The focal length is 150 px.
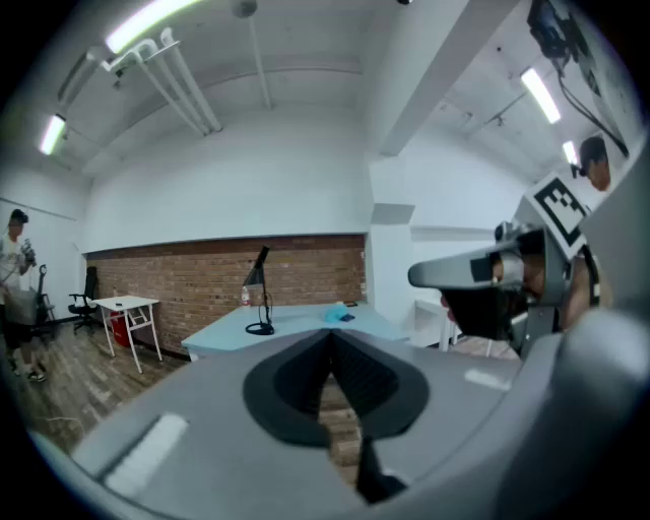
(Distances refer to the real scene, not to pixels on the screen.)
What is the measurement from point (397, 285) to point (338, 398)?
110.0cm

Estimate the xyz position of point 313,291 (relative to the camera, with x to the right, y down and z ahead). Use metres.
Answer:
(-0.116, 0.325, 1.426)

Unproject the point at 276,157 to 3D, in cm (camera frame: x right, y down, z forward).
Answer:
(-47.7, -98.0, 130.9)

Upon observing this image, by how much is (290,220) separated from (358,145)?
1.09 metres

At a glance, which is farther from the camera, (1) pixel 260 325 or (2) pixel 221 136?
(2) pixel 221 136

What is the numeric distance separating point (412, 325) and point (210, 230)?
6.944 ft

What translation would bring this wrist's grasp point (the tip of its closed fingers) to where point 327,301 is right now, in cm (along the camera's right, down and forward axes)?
(1.1, 36.3, 132.4)

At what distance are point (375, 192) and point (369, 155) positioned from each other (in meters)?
0.37

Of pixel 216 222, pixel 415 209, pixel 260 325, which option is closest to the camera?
pixel 260 325

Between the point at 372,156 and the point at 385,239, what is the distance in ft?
2.46

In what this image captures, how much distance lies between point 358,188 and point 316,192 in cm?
40.2

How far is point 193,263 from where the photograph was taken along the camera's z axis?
1.31m

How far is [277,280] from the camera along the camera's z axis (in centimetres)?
140.2

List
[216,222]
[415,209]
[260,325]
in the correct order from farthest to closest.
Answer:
[415,209]
[216,222]
[260,325]

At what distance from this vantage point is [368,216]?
1.32 metres

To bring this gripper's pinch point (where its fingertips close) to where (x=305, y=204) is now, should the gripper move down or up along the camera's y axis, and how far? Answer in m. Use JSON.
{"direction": "up", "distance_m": 0.530}

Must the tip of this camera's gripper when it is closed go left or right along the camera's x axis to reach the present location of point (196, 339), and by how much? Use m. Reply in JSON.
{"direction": "left", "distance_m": 0.714}

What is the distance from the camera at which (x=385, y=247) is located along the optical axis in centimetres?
130.2

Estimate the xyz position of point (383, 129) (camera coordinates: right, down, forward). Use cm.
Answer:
(51.0, -113.4, 107.1)

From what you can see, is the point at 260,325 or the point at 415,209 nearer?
the point at 260,325

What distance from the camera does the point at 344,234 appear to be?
4.811 ft

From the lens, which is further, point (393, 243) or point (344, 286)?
point (344, 286)

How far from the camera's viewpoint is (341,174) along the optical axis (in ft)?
4.48

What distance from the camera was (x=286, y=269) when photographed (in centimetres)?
141.3

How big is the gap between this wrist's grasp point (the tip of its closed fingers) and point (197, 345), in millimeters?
893

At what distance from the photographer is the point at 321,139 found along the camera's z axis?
136.1 cm

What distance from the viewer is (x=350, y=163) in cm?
138.0
